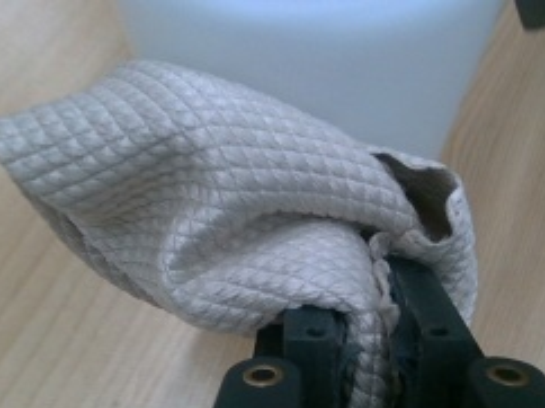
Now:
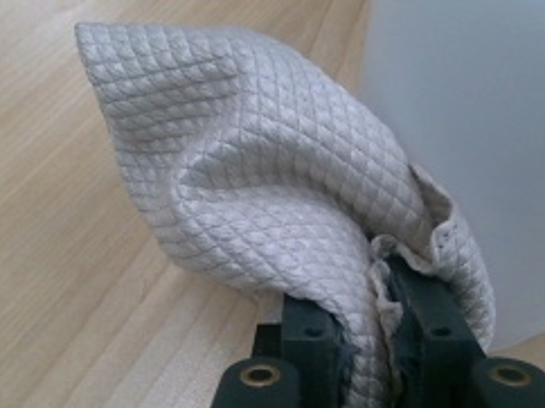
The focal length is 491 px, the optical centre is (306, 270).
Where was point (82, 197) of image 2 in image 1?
out of view
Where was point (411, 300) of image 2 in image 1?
on the gripper
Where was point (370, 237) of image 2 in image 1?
moved
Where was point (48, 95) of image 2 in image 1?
out of view
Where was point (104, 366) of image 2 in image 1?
out of view
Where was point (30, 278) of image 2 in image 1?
out of view
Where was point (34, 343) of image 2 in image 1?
out of view
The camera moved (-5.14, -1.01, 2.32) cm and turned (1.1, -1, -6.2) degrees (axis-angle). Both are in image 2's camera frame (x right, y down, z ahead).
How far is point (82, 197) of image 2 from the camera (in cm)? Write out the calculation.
Same point in image 1: out of view, so can't triangulate
Depth ≈ 17.5 cm
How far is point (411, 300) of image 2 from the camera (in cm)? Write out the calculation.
Same point in image 1: it moves with the camera, so can't triangulate
Depth ≈ 8.5 cm
